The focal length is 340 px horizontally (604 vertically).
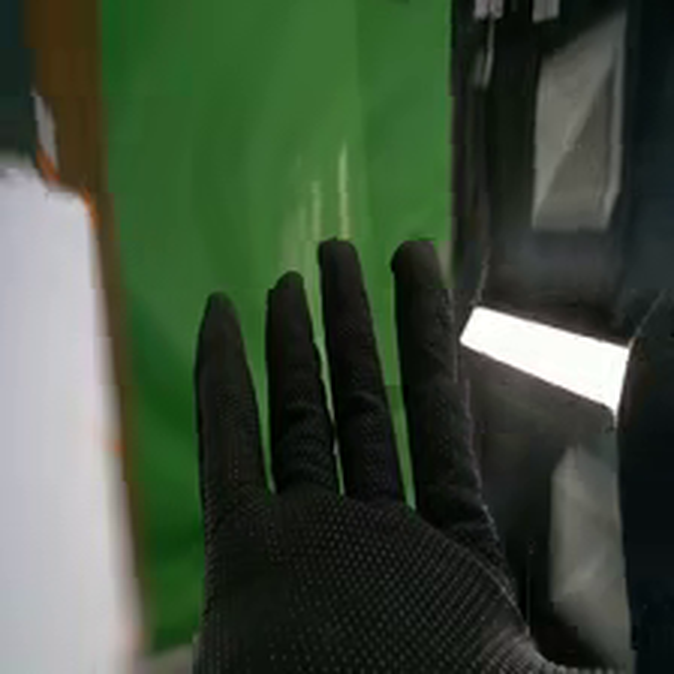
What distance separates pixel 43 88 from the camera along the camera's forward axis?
0.31 m

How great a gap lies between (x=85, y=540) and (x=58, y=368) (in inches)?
3.63

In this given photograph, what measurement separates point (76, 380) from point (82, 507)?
66 mm

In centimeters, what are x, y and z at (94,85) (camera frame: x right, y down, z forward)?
(-30.4, -17.4, 41.7)

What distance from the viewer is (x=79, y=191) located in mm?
357

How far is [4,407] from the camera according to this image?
0.23 metres

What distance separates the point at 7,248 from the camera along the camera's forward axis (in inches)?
9.59

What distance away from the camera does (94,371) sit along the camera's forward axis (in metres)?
0.35

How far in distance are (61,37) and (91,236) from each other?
115 millimetres

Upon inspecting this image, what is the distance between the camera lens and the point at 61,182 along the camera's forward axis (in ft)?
1.06

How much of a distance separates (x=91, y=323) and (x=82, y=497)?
0.10 meters

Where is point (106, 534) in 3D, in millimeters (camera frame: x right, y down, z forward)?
(-242, 116, 349)

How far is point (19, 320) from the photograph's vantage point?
24.9 cm

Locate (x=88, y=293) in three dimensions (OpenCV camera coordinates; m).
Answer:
(-0.264, -0.024, 0.353)

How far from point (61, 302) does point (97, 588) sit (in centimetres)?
15.6

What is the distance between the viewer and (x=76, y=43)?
381 mm

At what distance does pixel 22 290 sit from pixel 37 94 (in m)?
0.11

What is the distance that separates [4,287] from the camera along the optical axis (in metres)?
0.24
